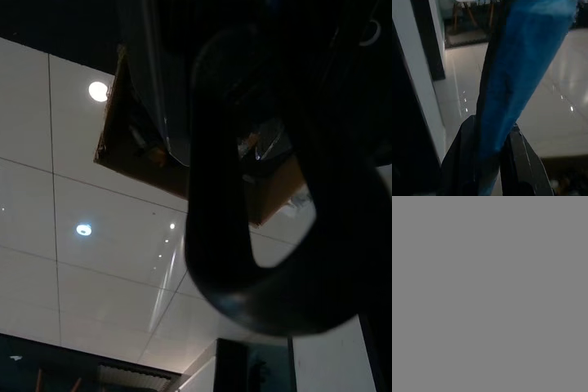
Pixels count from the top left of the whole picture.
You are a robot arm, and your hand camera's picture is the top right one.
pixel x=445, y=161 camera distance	7.0 cm
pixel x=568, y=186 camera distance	78.6 cm
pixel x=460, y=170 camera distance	6.6 cm
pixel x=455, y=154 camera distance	7.0 cm
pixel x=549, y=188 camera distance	6.6 cm
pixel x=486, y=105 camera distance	6.3 cm
